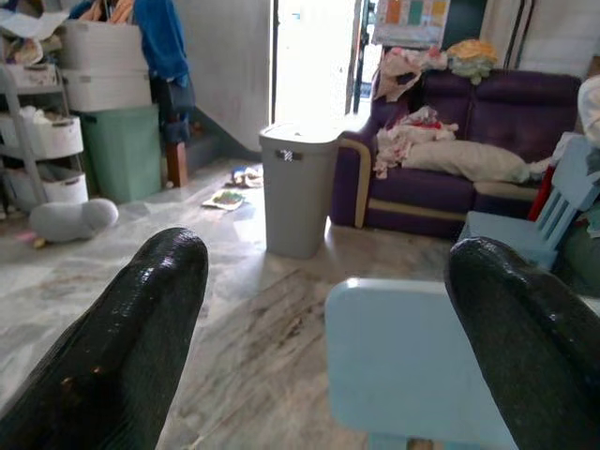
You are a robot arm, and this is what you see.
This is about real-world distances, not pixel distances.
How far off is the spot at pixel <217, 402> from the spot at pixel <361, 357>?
752 millimetres.
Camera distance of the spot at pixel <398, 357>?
450 millimetres.
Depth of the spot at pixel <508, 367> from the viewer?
75 millimetres.
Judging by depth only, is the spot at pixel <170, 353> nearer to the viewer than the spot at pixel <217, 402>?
Yes.
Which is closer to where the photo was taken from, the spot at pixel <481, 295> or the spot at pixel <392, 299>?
The spot at pixel <481, 295>.
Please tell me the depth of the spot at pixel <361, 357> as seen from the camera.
454 millimetres.
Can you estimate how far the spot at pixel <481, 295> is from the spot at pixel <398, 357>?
397 millimetres.
